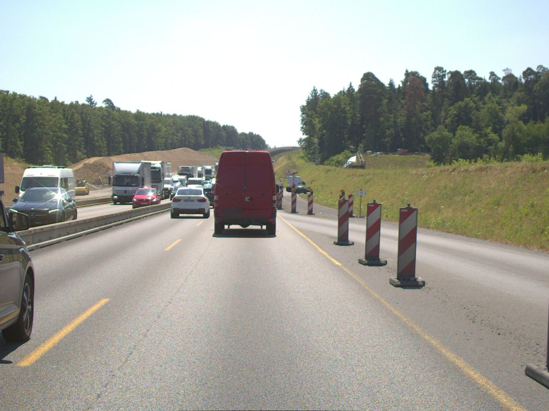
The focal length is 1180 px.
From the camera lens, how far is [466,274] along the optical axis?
2030 centimetres

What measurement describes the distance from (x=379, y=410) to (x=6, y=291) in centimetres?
353

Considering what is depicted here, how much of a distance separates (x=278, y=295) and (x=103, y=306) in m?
2.88

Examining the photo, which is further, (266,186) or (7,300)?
(266,186)

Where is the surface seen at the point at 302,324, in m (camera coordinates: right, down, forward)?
(0.31, 1.31, 13.02)

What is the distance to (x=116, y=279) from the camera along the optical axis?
18.5m

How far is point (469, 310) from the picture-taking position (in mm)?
14506

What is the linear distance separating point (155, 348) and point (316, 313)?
3507mm

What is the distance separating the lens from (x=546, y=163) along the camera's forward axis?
5514 centimetres

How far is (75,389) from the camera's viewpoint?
8.64 m

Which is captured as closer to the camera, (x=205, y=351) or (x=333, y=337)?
(x=205, y=351)

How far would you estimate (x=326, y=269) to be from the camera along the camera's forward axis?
70.0ft

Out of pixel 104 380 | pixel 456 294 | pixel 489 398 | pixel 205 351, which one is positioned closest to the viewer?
pixel 489 398

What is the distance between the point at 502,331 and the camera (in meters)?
12.4

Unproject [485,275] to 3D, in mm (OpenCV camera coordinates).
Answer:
(3641, 1205, 20358)

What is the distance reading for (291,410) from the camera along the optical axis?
7.91m

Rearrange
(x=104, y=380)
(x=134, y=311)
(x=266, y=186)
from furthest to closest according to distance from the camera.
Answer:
(x=266, y=186), (x=134, y=311), (x=104, y=380)

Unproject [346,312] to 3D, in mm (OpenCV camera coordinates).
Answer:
(870, 1291, 14207)

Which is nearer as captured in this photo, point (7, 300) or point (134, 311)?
point (7, 300)

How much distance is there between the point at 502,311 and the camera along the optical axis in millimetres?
14486

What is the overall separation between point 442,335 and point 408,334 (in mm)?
357

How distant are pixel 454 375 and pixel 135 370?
2585 millimetres

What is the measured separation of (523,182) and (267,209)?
23569mm
